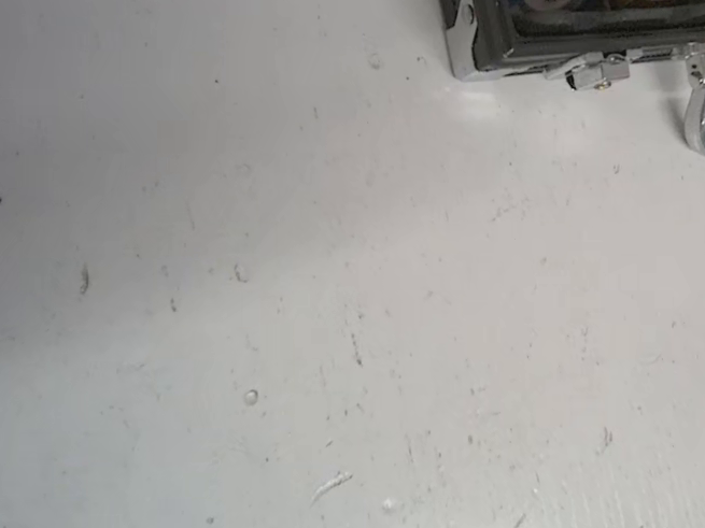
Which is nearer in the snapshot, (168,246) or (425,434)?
(168,246)

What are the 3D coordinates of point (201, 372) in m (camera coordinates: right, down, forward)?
(-0.035, 0.024, 0.196)

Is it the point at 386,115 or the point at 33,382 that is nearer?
the point at 33,382

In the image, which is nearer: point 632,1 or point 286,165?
point 286,165

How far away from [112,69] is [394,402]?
0.373ft

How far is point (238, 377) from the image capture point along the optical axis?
7.87 inches

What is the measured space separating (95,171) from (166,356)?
4.5 cm

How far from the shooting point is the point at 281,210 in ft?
0.67

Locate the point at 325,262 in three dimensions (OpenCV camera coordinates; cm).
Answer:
(-0.6, -0.1, 21.0)

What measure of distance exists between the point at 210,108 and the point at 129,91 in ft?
0.06

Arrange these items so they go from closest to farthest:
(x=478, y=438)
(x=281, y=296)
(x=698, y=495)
1. (x=281, y=296)
2. (x=478, y=438)
3. (x=698, y=495)

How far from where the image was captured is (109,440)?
0.614 feet

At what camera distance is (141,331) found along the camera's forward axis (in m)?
0.19

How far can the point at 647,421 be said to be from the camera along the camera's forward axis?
0.26 metres

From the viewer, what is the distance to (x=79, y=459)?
184 millimetres

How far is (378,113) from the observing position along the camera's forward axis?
21.9 cm

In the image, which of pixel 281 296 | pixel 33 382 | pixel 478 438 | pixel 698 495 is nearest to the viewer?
pixel 33 382

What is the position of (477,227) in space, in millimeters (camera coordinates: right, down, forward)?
(42, -11, 234)

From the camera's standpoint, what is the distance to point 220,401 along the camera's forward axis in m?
0.20

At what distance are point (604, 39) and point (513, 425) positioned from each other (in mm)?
122

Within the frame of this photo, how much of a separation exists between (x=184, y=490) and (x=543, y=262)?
127 mm

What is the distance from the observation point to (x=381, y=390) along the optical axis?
0.712 ft
